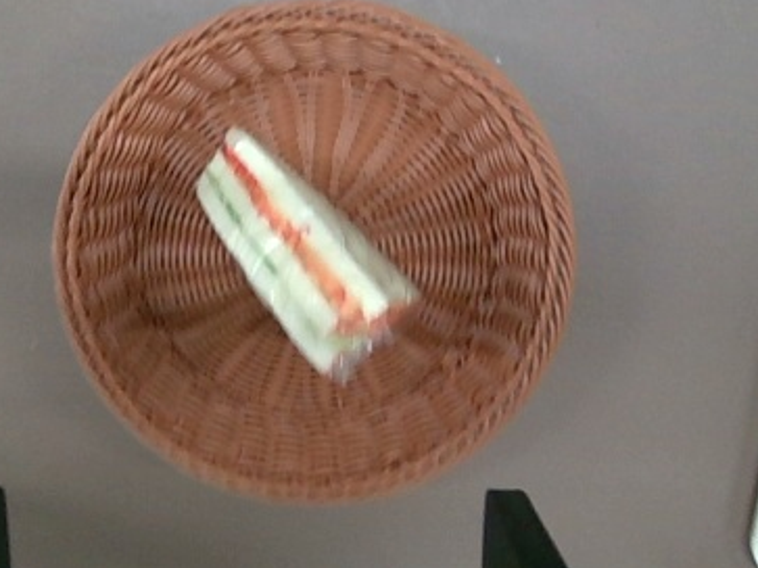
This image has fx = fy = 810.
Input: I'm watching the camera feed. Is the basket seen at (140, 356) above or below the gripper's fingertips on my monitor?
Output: Above
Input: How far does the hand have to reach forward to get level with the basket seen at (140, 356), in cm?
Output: Around 32.5cm
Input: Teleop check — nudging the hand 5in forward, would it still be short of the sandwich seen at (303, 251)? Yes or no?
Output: Yes
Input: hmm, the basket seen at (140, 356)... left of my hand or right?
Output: Left
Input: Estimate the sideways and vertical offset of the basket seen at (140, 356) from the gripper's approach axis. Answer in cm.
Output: 9.1cm to the left; 7.3cm down
